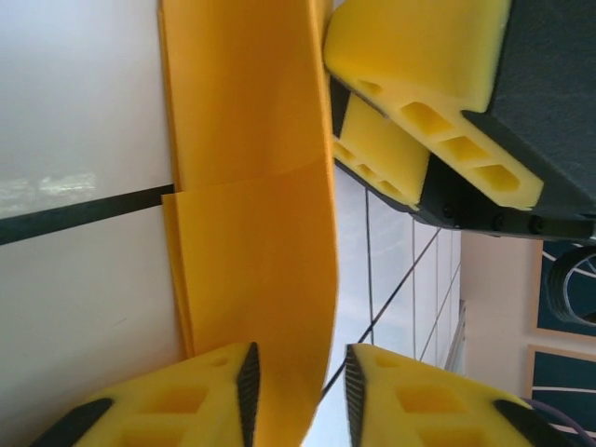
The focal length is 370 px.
Looking at this photo, what's the depth of the spot at pixel (482,345)?
a. 565.9 cm
b. 277.0 cm
c. 66.4 cm
d. 135.6 cm
-> c.
Out of the spot at pixel (357,253) and the spot at pixel (118,327), which one is the farther away?
a. the spot at pixel (118,327)
b. the spot at pixel (357,253)
-> b.
Depth of the spot at pixel (18,225) from the viewer?
a. 5.9 cm
b. 2.5 cm
c. 3.8 cm
-> a.
I'd like to know the distance between the spot at pixel (455,121) and the spot at pixel (188,184).
a. 6.1 cm
b. 10.3 cm
-> a.
Does the spot at pixel (455,121) fall at a range of less than 10 cm from the camera?
a. Yes
b. No
-> a.
